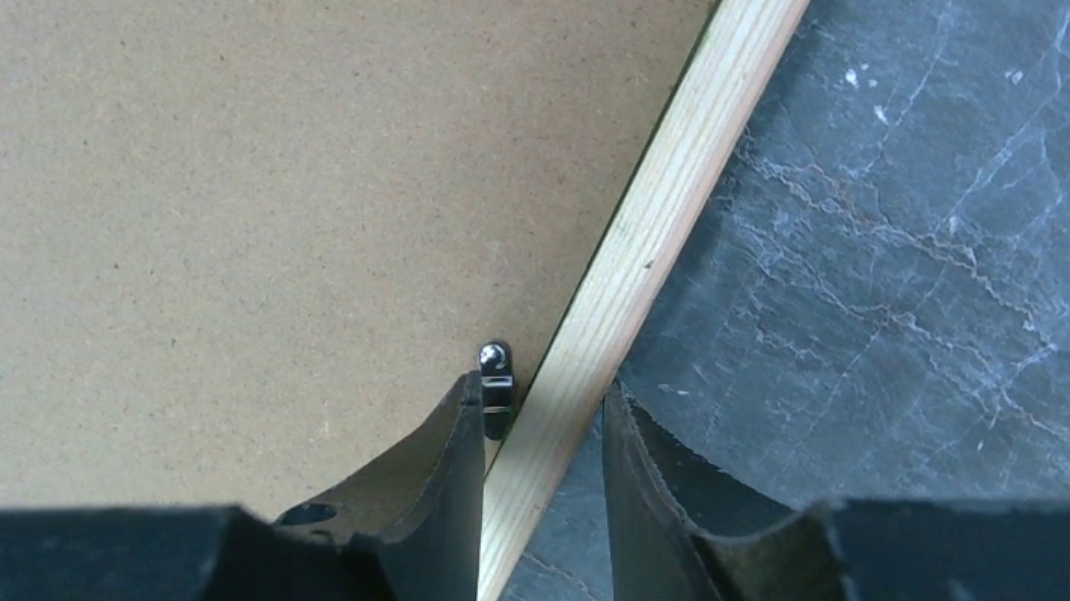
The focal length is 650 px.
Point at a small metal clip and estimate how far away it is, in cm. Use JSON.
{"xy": [496, 353], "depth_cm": 15.2}
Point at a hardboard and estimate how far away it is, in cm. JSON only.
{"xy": [278, 154], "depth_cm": 14.8}
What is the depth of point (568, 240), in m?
0.145
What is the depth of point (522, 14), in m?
0.138
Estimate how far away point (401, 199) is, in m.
0.148
